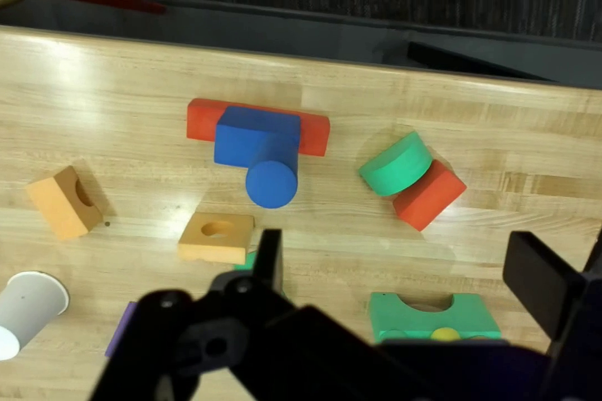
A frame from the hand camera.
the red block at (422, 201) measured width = 4.4 cm
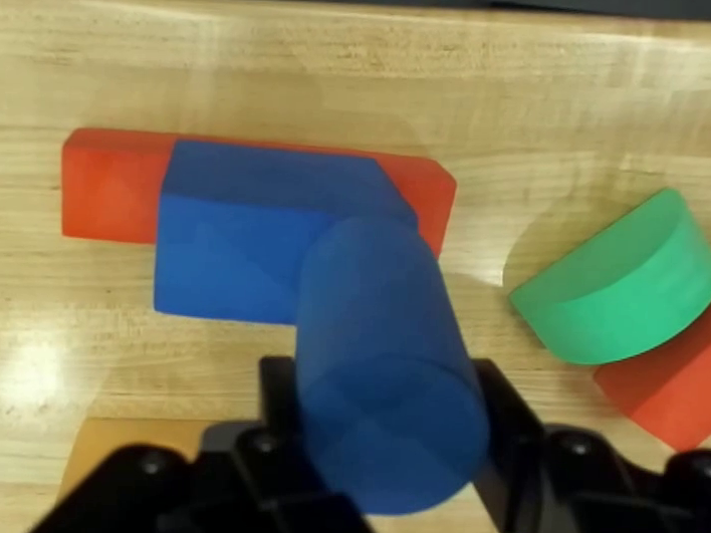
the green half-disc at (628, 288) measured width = 5.1 cm
